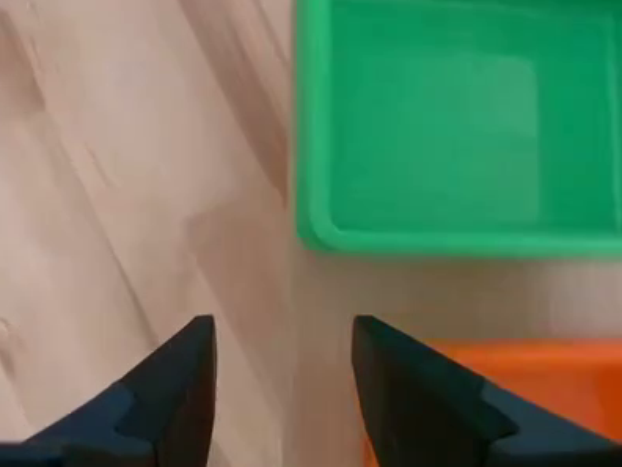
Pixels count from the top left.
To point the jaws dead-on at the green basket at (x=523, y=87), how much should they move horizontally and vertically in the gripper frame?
Right: 0.104 m / up: 0.044 m.

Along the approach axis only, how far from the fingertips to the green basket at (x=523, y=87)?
Approx. 0.120 m.

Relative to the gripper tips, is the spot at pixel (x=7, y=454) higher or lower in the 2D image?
Lower.

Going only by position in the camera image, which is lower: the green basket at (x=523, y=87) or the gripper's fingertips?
The gripper's fingertips.

